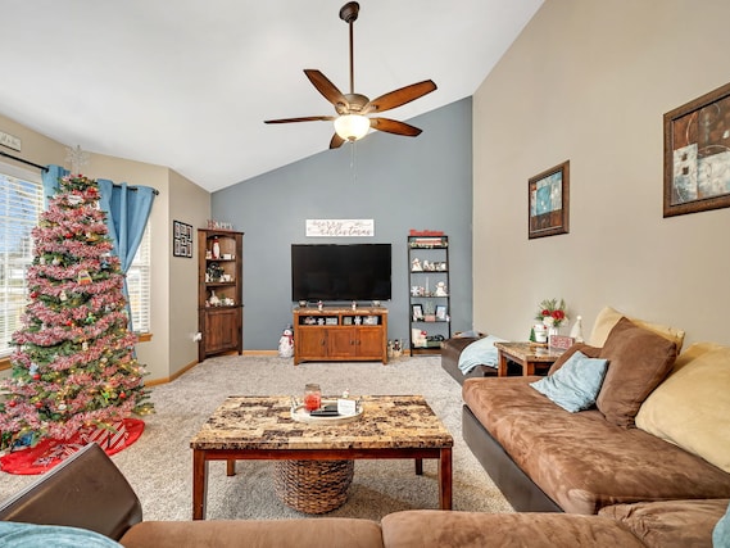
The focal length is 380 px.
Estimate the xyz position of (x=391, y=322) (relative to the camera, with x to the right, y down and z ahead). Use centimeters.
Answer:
(40, 75, 577)

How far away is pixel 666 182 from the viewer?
7.74 ft

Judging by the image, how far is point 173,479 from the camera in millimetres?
2228

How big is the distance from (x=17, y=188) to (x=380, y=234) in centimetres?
419

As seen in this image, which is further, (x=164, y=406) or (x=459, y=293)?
(x=459, y=293)

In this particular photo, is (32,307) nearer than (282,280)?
Yes

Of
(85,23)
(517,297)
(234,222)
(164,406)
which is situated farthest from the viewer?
(234,222)

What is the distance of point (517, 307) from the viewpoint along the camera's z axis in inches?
168

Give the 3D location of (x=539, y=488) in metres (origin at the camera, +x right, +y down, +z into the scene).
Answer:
(0.76, 0.94, 1.68)

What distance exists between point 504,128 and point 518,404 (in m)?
3.46

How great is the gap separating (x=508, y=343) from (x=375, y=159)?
3503mm

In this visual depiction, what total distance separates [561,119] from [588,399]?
247 centimetres

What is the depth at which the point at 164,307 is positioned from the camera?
14.0 ft

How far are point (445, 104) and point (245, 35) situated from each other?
372 centimetres

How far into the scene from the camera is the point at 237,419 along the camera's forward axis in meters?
1.99

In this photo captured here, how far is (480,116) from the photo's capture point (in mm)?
5275

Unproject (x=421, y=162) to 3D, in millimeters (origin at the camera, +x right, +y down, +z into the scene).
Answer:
(852, -1708, 5790)

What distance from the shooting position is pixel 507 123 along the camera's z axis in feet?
14.6

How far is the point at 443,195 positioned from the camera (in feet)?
19.1

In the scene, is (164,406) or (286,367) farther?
(286,367)

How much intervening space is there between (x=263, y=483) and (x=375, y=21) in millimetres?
3501

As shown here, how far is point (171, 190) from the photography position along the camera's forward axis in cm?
434

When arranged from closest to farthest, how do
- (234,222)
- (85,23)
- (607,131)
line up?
1. (85,23)
2. (607,131)
3. (234,222)
